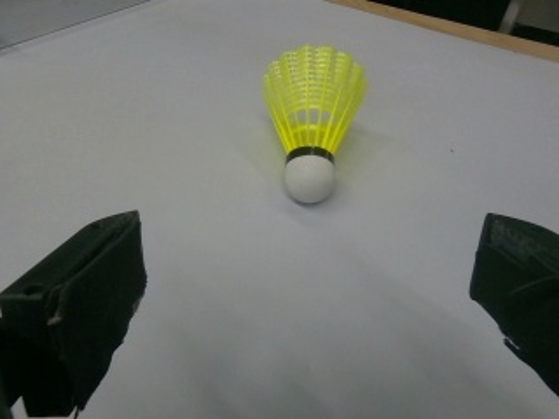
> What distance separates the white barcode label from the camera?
I can't spot any white barcode label.
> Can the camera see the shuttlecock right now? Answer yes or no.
yes
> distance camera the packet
This image doesn't seem to have a packet in it.
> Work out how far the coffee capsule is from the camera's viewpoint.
I'd need a view that shows the coffee capsule, and this one doesn't.
